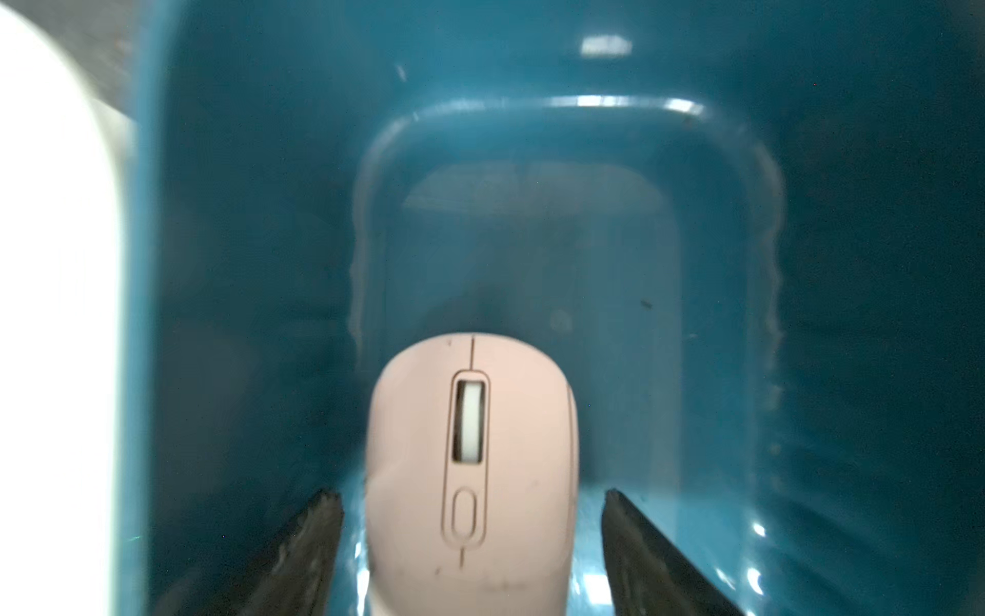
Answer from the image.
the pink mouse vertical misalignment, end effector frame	up: 0.7 inches
